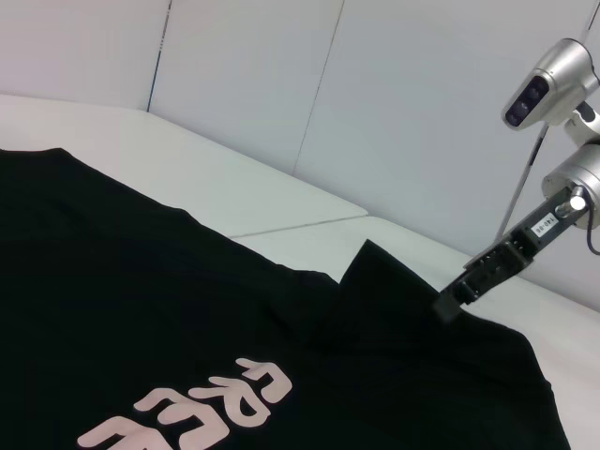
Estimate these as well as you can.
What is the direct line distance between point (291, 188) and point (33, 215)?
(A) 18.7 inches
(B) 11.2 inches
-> (A)
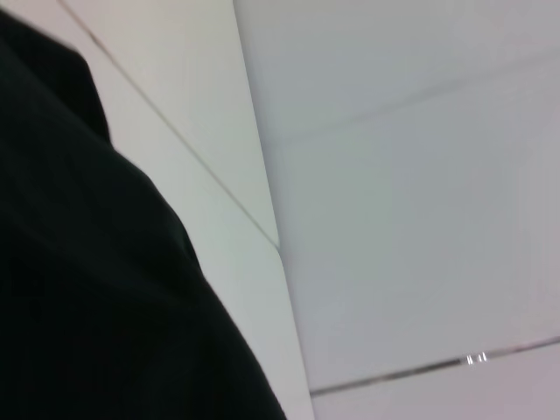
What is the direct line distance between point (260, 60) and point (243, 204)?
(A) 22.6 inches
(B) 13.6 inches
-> (B)
